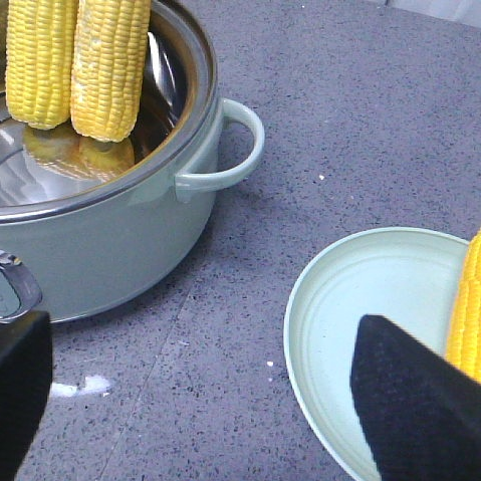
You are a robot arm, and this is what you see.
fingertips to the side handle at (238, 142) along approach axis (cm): 36.0
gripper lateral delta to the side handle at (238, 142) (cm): 3.2 right
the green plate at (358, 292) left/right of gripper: right
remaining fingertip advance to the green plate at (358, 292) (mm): 220
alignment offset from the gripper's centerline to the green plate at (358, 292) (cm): 11.2 right, 10.6 down
